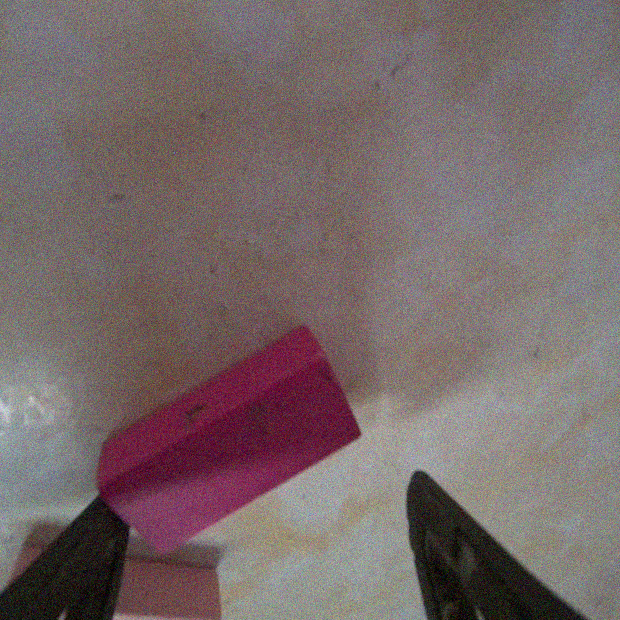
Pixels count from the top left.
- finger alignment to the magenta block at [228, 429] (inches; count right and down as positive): -0.4, -1.0
